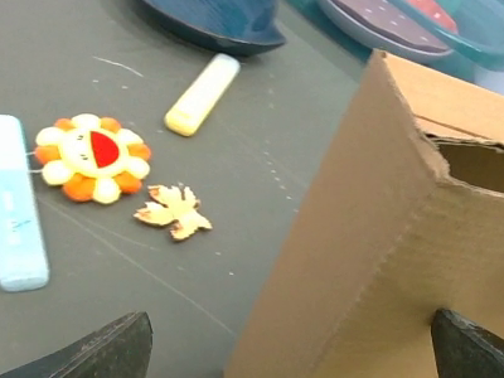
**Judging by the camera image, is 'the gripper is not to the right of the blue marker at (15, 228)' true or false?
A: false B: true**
A: false

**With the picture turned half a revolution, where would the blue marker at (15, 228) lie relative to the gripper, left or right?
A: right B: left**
A: right

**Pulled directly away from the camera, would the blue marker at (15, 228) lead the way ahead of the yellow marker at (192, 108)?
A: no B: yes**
A: no

